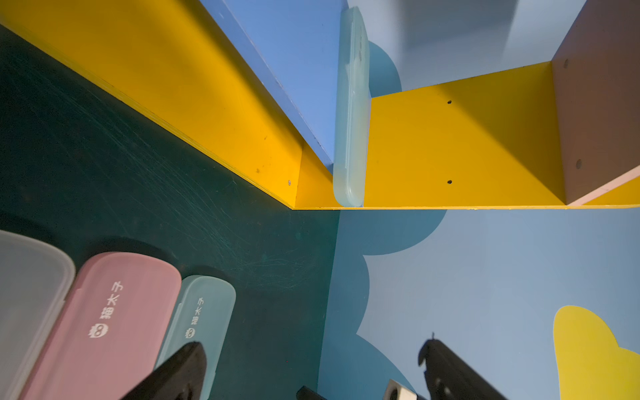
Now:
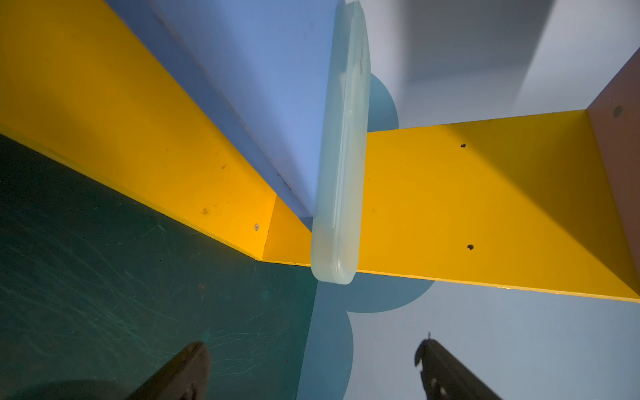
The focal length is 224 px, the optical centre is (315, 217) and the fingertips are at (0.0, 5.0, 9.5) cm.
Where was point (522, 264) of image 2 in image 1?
[486, 190]
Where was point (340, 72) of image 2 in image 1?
[345, 63]
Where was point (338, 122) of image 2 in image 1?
[345, 100]
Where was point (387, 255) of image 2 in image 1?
[387, 194]
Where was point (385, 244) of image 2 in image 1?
[385, 186]
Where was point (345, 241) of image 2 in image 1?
[354, 177]
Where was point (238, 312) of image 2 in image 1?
[281, 245]
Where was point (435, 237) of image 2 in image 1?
[423, 177]
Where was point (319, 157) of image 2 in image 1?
[334, 124]
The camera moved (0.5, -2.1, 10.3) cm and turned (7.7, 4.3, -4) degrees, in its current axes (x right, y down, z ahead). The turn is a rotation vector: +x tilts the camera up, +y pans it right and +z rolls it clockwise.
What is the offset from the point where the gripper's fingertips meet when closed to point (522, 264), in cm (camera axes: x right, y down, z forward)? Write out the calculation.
In image 1: (486, 190)
Lens distortion: small
Corrected for the turn = (486, 190) rotated by (-7.7, -4.3, 4) degrees = (461, 232)
Shift in x = 461 - 522 = -61 px
Pixels from centre = 461 - 315 = 146 px
Depth = (focal length · move right - pixels from centre · move ahead) / shift = (224 · 0.5 - 146 · 10.3) / (-61) = (112 - 1503.8) / (-61) = -1391.8 / (-61) = 22.8 cm
Right of the camera ≈ 21.1 cm
Down from the camera ≈ 4.5 cm
From the fingertips = (right, down, depth) - fingertips = (21.1, 4.5, 22.8) - (0.0, 5.0, 9.5) = (21.1, -0.5, 13.3) cm
Between the fingers? no
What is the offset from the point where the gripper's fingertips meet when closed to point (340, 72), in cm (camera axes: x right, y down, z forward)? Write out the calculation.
In image 1: (345, 63)
Lens distortion: small, but non-square pixels can throw off triangulation
Depth by eye ≈ 16.1 cm
Right of the camera ≈ 1.8 cm
Down from the camera ≈ -9.8 cm
From the fingertips = (right, down, depth) - fingertips = (1.8, -9.8, 16.1) - (0.0, 5.0, 9.5) = (1.8, -14.8, 6.6) cm
Between the fingers? no
